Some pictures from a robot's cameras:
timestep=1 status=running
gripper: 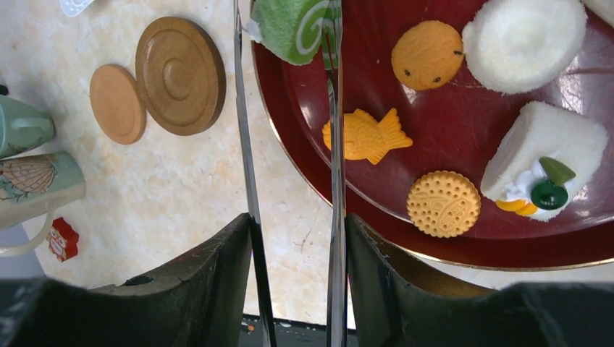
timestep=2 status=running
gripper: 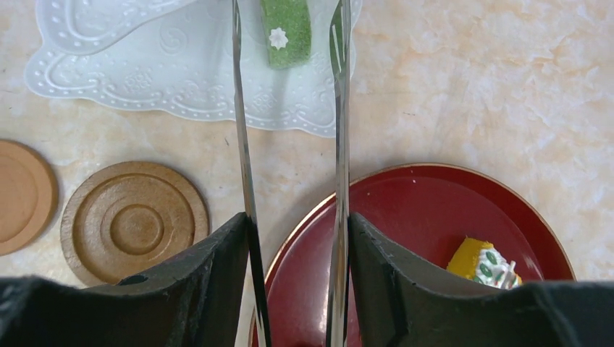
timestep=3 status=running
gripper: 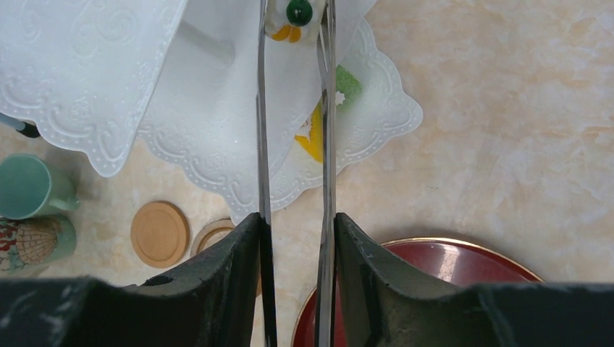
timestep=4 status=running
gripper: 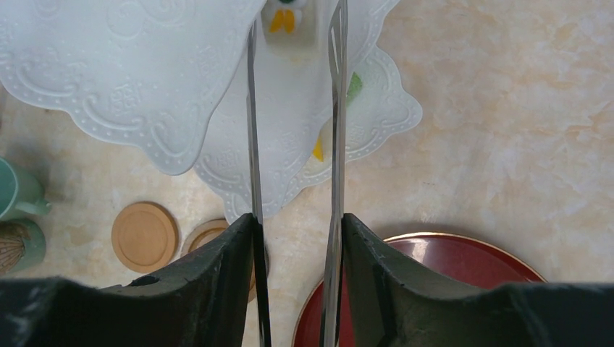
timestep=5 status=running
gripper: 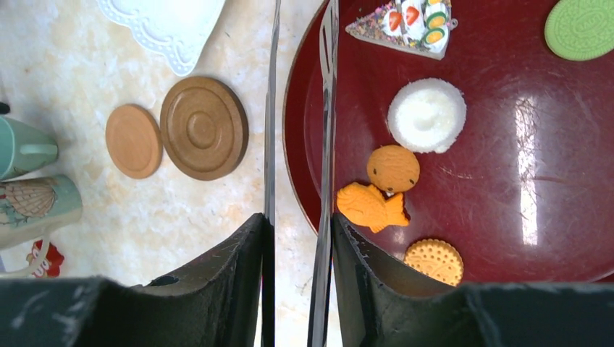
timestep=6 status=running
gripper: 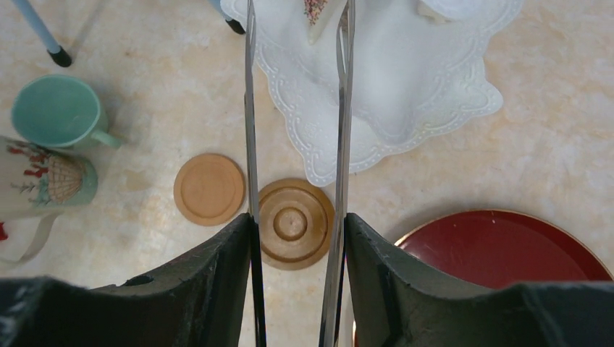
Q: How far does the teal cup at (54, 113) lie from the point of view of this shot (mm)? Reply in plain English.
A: Around 379 mm.
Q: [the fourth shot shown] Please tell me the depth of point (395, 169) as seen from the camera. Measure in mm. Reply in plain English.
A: 353 mm from the camera.
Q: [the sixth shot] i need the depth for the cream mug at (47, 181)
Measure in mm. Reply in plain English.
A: Approximately 321 mm.
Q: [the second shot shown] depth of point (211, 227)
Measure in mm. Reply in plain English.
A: 264 mm.
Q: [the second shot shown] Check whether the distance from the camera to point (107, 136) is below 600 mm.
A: yes
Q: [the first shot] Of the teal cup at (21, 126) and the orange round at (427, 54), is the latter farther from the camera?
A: no
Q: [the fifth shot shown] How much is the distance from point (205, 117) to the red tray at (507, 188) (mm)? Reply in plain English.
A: Just about 285 mm.
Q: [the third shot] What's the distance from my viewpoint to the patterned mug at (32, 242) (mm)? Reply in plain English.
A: It's 401 mm away.
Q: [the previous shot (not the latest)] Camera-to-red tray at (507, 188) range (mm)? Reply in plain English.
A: Looks like 239 mm.
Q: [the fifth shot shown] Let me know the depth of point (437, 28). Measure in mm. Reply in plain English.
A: About 202 mm from the camera.
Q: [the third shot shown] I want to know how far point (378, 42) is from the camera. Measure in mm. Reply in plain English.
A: The camera is 351 mm from point (378, 42).
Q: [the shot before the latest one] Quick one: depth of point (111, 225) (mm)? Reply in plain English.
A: That's 436 mm.
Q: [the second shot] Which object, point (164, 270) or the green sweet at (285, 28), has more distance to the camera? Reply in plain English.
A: I think the green sweet at (285, 28).
